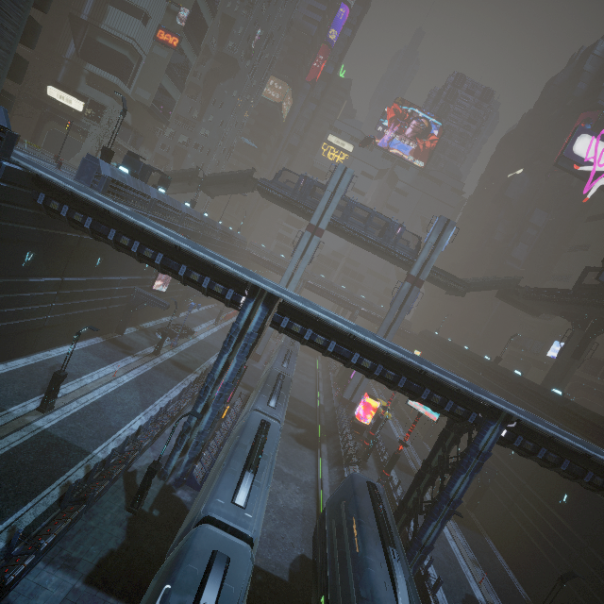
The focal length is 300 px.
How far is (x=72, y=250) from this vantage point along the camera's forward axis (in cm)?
2002

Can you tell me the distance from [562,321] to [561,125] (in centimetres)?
5645

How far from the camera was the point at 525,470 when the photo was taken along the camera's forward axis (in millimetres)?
26938

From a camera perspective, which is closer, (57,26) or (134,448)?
(134,448)

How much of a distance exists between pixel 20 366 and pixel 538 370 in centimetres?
6440

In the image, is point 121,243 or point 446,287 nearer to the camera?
point 121,243

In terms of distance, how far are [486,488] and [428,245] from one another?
86.7 feet

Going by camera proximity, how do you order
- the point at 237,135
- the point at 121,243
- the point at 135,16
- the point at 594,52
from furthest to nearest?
1. the point at 594,52
2. the point at 237,135
3. the point at 135,16
4. the point at 121,243

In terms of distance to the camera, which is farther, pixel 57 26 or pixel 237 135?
pixel 237 135

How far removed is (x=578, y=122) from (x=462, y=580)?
9806cm

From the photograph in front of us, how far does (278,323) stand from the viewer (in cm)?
1568

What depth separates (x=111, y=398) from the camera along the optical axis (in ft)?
67.6

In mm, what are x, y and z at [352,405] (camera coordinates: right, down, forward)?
(6620, 13548, 39594)

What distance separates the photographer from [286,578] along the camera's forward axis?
1591 centimetres

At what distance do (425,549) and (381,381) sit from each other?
30.9ft

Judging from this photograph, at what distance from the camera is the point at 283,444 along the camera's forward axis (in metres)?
27.3

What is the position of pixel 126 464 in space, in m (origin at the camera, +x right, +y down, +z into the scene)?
(-9.01, 8.38, 15.55)

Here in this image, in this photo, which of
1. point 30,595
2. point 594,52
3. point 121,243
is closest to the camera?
point 30,595

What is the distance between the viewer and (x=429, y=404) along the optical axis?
15.7 metres

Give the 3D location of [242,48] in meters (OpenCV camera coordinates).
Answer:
(-10.89, -46.04, 54.88)

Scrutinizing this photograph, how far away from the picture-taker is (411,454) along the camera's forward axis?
3584 centimetres

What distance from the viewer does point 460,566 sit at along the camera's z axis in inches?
845

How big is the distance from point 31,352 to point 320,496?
23027 millimetres
